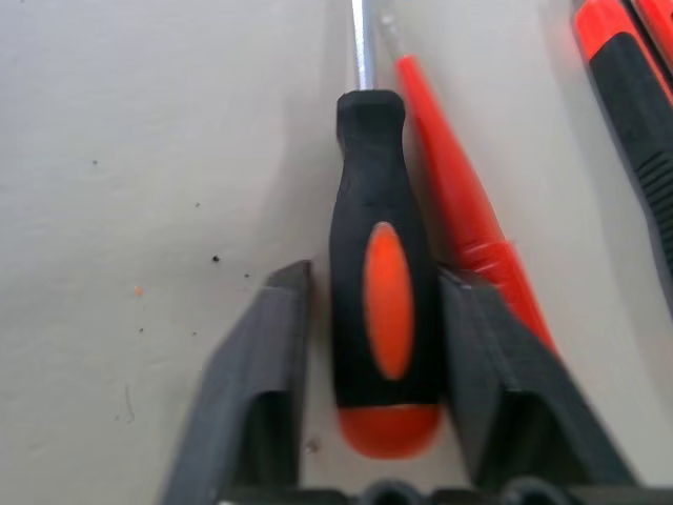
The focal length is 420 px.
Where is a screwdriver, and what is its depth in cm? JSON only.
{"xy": [386, 351], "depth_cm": 8.0}
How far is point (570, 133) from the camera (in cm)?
12.6
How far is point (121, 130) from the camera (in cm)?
10.4
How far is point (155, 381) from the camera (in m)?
0.09
